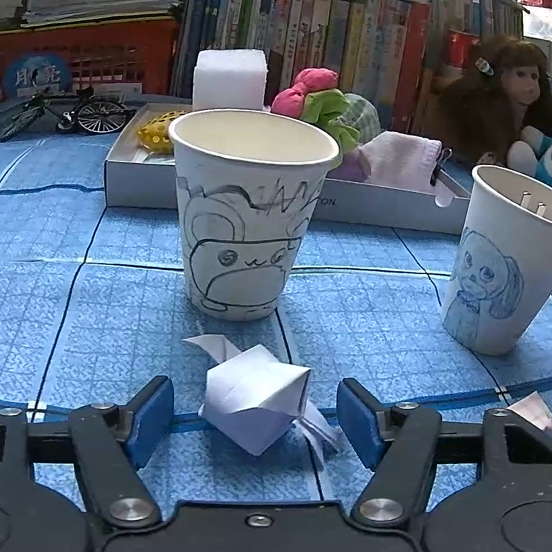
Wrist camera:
If a horizontal line sweeps up the photo from its bottom edge, which would it touch first, the paper cup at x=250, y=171 or the white foam block at x=231, y=79?
Answer: the paper cup
Would the white foam block at x=231, y=79 have a smaller row number than the paper cup in an image array where row 0 is the top?
Answer: yes
